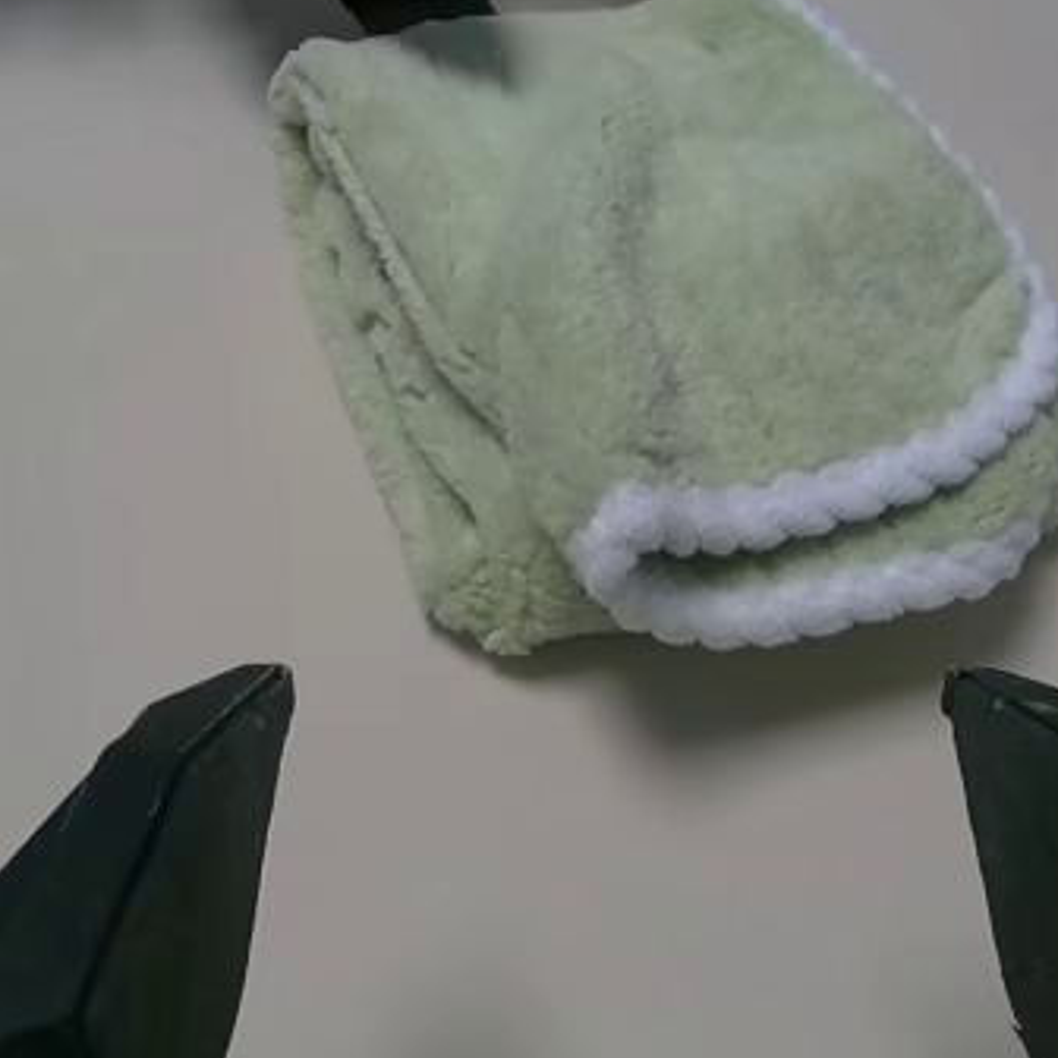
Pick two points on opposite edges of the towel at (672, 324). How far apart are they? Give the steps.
Actual size ≈ 13.8 cm
Edges: (331, 374), (1036, 272)
Size in the image = √((1036 − 331)² + (374 − 272)²) = 712 px
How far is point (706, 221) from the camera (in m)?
0.218
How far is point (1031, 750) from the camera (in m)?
0.105
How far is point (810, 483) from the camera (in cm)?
19.7
